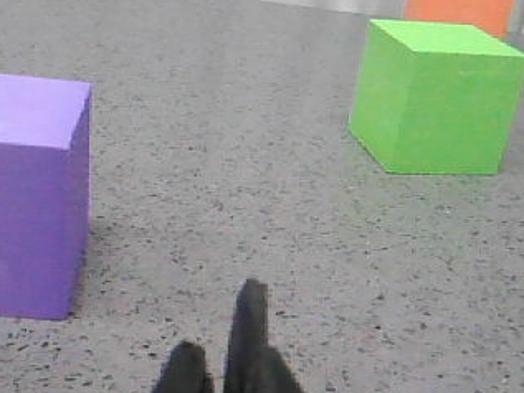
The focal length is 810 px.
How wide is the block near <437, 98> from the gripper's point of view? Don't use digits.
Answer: eight centimetres
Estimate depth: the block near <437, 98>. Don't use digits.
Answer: thirty-nine centimetres
